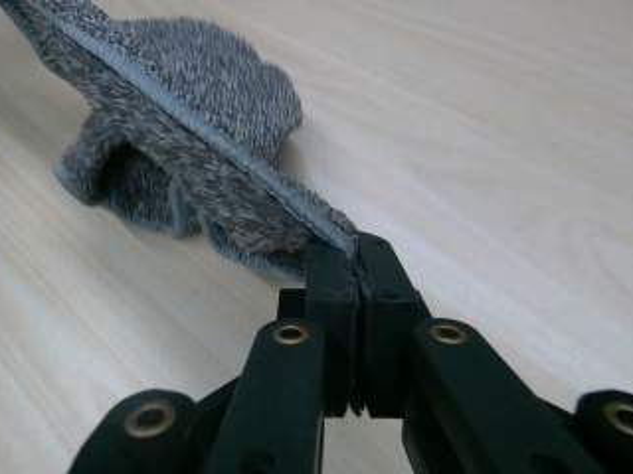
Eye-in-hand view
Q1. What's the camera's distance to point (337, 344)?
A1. 81 mm

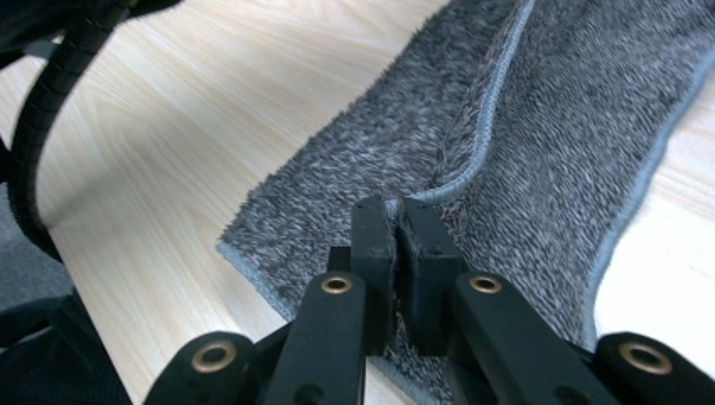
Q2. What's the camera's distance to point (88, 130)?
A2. 264 mm

